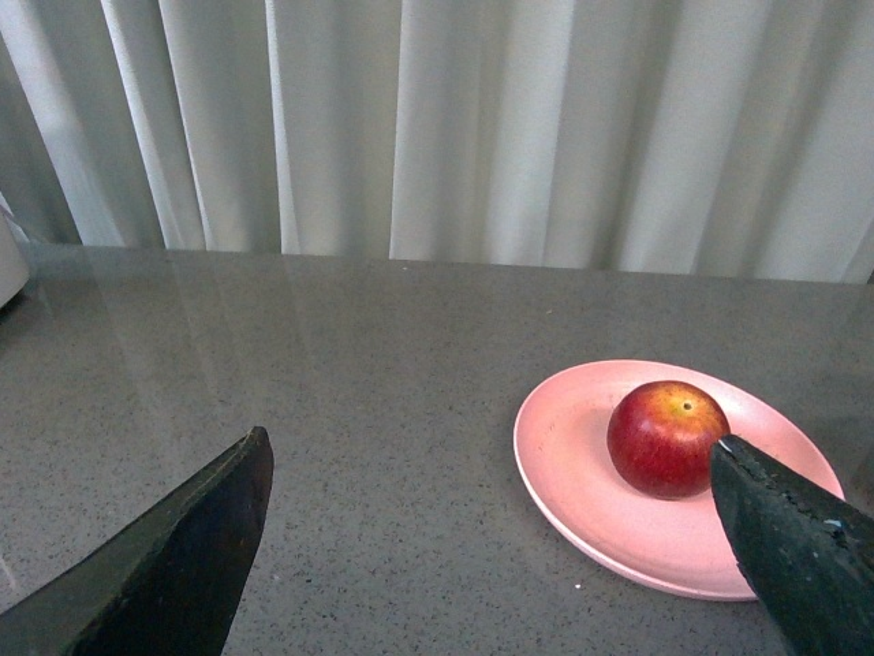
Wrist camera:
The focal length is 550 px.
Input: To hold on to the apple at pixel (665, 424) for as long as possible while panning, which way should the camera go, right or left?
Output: right
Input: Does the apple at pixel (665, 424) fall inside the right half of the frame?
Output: yes
